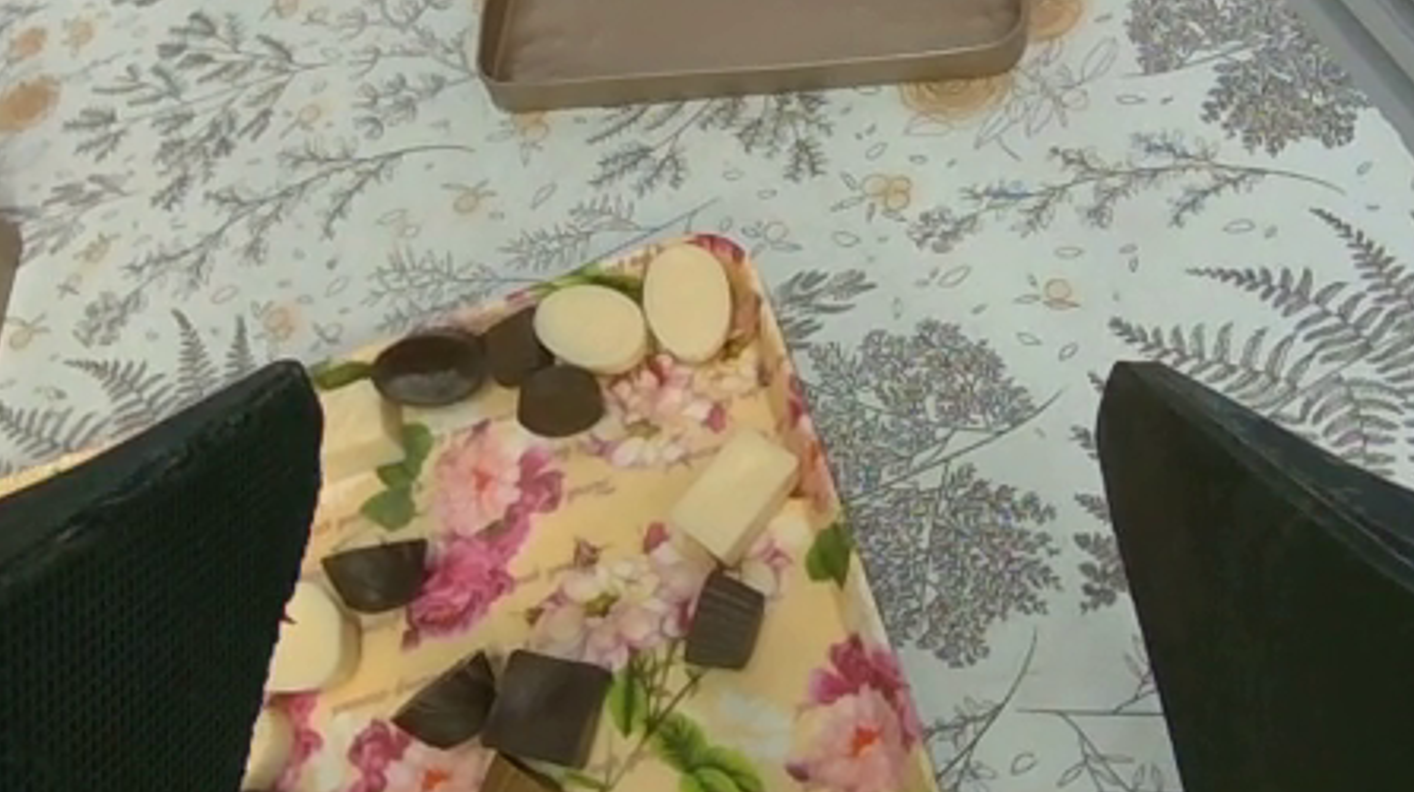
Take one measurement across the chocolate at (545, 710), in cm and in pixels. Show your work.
Actual size ≈ 2.6 cm
Opposite edges: (530, 758), (561, 661)
Size in pixels = √((561 - 530)² + (758 - 661)²) = 102 px
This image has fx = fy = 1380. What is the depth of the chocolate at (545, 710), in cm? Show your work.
Distance = focal length · actual size / size in pixels = 1380 · 2.6 / 102 = 35.2 cm
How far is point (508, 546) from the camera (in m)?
0.411
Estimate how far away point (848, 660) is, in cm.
37.2
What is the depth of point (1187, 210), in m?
0.429
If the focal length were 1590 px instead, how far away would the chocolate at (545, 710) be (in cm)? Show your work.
Distance = focal length · actual size / size in pixels = 1590 · 2.6 / 102 = 40.5 cm
